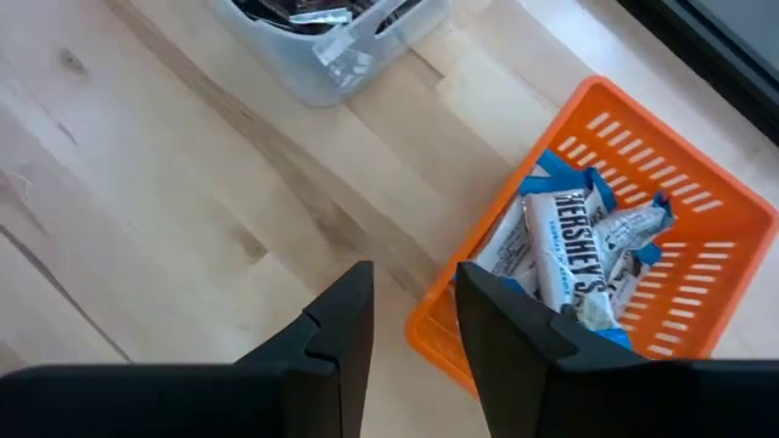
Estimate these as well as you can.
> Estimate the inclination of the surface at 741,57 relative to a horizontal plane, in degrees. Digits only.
1
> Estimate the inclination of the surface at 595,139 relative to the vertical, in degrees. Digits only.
10
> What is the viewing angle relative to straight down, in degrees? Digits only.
11
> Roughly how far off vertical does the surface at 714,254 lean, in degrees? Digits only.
11
